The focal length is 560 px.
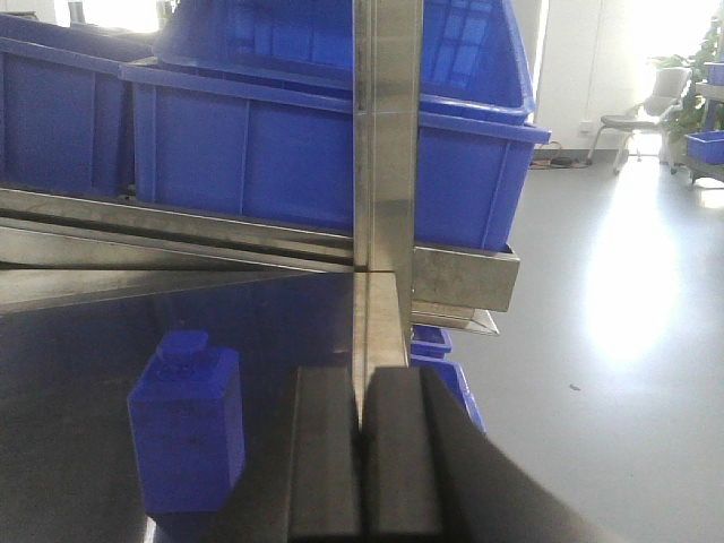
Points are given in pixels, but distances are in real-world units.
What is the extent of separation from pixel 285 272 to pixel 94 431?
0.948 ft

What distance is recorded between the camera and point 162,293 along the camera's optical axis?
0.549 metres

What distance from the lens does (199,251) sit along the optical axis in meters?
0.615

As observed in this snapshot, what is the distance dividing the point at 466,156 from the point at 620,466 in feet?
3.324

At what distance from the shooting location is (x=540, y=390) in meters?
1.571

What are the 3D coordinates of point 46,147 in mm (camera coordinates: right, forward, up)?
(-371, 667, 125)

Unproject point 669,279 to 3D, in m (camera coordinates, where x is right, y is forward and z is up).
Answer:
(1.364, 2.523, -0.117)

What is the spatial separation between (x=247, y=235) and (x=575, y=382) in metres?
1.285

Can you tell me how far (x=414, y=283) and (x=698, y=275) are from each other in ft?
7.754

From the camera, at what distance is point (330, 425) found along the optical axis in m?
0.093

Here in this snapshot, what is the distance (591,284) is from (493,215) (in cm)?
191.6

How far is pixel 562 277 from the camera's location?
98.41 inches

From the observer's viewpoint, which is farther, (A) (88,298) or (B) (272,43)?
(B) (272,43)

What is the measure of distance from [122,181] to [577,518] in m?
0.724

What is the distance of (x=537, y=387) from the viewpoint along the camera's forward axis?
5.211 ft

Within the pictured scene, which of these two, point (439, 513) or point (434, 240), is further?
point (434, 240)

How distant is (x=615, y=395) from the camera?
1.547 metres

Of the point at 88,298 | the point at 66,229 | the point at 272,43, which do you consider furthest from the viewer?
the point at 272,43

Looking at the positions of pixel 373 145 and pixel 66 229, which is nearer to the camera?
pixel 373 145

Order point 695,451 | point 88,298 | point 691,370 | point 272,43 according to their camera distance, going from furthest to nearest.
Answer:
point 691,370 > point 695,451 > point 272,43 > point 88,298

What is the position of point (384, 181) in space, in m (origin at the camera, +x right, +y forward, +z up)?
(0.022, 0.559, 0.072)

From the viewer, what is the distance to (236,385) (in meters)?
0.295

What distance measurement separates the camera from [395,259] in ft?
1.918
